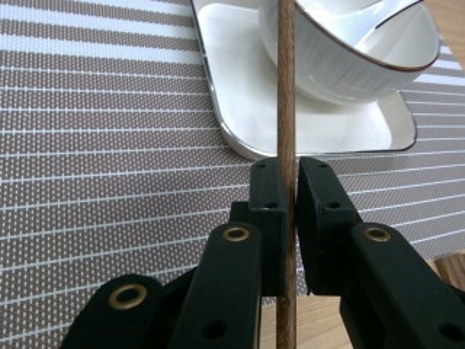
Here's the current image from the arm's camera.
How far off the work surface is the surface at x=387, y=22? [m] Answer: 0.051 metres
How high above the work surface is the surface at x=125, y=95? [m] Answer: 0.000 metres
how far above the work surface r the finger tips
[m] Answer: 0.058 metres
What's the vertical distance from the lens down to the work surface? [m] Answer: 0.152 metres
